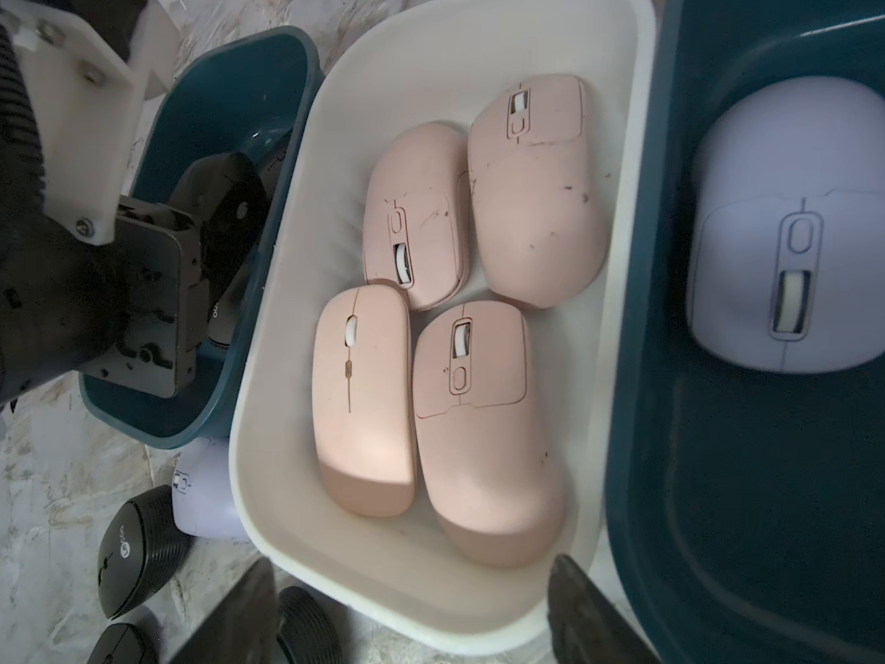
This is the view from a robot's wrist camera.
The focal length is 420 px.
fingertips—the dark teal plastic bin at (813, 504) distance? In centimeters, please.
14.4 centimeters from the fingertips.
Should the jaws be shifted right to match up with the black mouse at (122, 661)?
nope
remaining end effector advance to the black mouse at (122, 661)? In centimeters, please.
9.2 centimeters more.
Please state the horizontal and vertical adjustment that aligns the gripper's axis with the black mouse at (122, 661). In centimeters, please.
To center the black mouse at (122, 661) on the tool axis, the gripper moves 19.0 centimeters to the left and 20.6 centimeters down.
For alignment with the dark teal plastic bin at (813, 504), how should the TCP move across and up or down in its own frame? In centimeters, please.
It's 13.6 centimeters to the right and 2.1 centimeters down in the gripper's frame.
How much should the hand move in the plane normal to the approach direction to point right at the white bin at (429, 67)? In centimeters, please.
The sideways and vertical offset from the gripper's axis to the white bin at (429, 67) is 0.6 centimeters to the right and 11.1 centimeters up.
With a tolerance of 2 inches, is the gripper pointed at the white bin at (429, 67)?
nope
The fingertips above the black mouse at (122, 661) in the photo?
Yep.
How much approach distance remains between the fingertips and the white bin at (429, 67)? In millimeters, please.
Looks like 198 millimeters.
